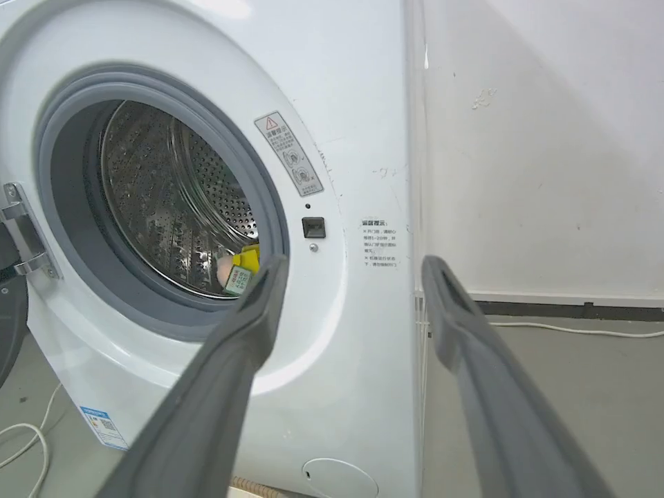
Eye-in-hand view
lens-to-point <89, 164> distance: 45.6cm
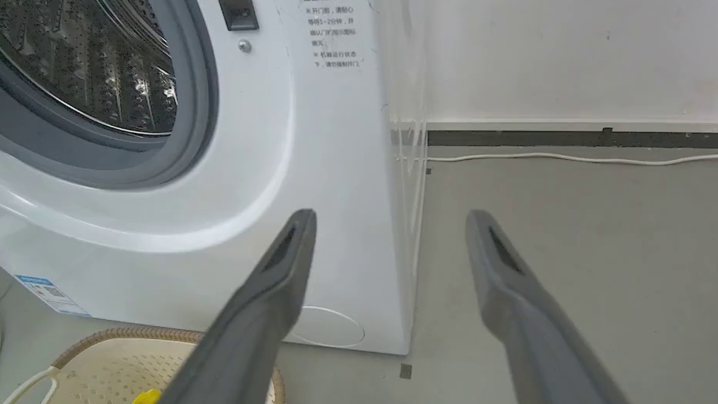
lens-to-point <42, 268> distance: 54.3cm
